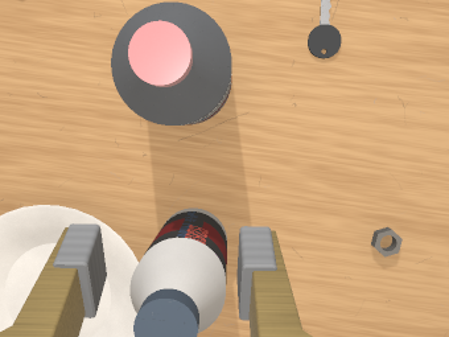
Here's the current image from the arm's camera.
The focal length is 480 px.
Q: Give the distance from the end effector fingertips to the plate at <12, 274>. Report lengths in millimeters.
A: 313
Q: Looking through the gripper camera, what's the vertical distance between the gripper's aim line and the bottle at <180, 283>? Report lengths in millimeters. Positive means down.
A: 91
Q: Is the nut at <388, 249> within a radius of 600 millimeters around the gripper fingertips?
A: yes
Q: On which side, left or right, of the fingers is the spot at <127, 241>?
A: left
